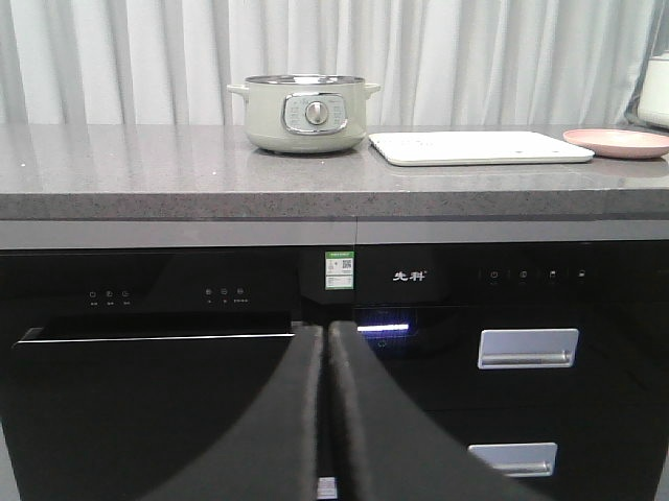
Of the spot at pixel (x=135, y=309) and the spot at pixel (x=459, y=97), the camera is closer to the spot at pixel (x=135, y=309).
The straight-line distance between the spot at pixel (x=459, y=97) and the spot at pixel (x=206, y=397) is 0.97 meters.
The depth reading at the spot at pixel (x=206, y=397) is 0.82 meters.
